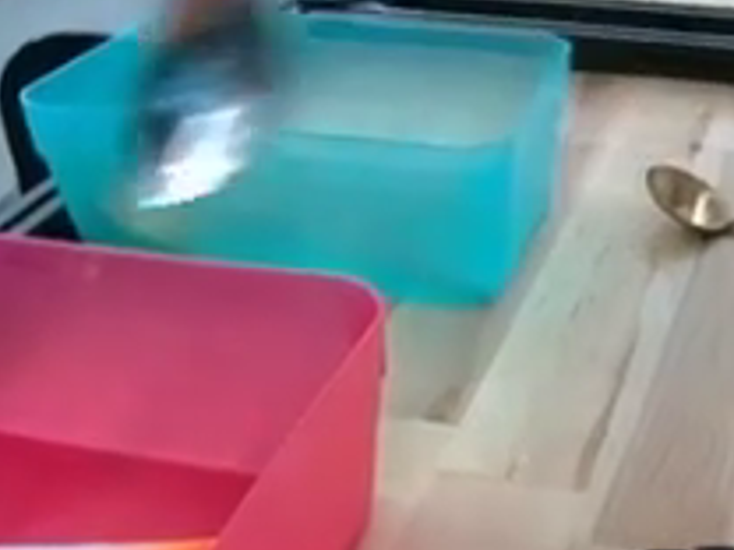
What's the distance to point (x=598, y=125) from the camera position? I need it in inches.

22.5

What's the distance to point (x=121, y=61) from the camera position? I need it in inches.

19.7

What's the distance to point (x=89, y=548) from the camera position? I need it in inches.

12.6

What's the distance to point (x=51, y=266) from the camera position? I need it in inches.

13.5

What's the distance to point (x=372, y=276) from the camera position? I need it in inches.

17.2

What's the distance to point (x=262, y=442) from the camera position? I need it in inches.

13.4

